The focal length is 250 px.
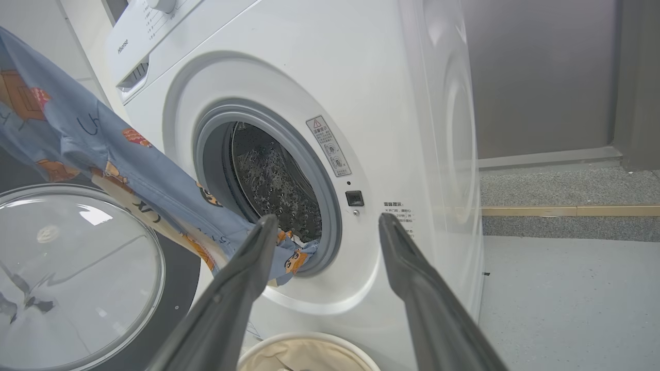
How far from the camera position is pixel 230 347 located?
0.06 metres

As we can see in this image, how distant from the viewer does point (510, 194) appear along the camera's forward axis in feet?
2.76

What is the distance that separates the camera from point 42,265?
0.36 m

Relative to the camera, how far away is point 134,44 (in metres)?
0.43

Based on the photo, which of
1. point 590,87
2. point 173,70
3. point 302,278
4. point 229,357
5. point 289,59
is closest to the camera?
point 229,357

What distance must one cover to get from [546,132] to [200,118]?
1128mm

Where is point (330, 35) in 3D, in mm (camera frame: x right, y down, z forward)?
(4, -144, 241)

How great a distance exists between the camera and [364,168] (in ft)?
0.92

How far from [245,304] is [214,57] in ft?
1.23

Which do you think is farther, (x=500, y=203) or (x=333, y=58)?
(x=500, y=203)

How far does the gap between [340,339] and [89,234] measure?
458 mm

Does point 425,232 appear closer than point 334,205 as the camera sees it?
Yes

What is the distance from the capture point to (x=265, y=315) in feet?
2.00

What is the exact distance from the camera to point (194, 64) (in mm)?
376

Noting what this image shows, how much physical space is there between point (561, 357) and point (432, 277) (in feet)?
2.24

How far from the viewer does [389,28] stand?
21.3 cm

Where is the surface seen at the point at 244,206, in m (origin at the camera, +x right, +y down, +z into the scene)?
(-0.184, 0.048, 0.567)

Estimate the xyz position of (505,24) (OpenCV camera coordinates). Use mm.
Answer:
(604, -542, 824)

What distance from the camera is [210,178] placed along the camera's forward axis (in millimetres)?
507

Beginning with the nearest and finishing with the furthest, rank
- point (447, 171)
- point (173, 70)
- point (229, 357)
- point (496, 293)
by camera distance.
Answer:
point (229, 357), point (447, 171), point (173, 70), point (496, 293)

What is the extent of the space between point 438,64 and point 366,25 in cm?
12.0

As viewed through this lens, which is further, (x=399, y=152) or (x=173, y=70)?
(x=173, y=70)

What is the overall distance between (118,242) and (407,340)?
1.655 ft
